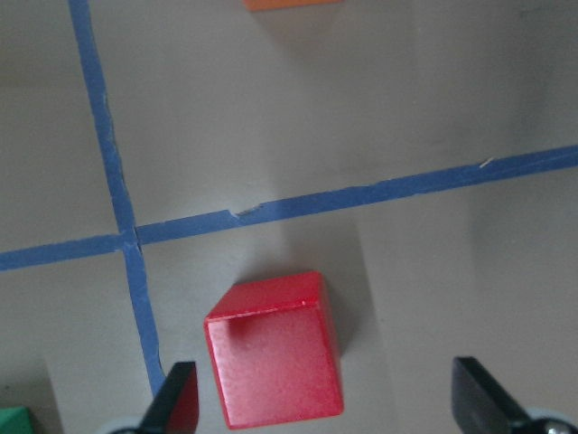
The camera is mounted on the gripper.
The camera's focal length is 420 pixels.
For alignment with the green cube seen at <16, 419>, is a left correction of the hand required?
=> Yes.
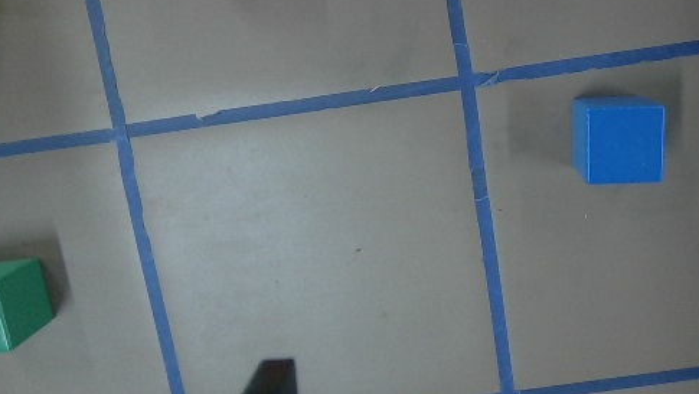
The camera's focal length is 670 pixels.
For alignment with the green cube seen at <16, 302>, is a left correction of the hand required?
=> Yes.
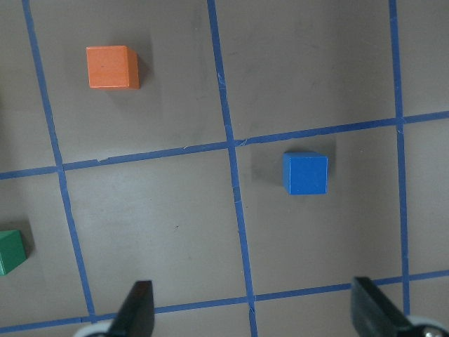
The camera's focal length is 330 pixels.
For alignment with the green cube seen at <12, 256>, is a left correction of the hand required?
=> Yes.
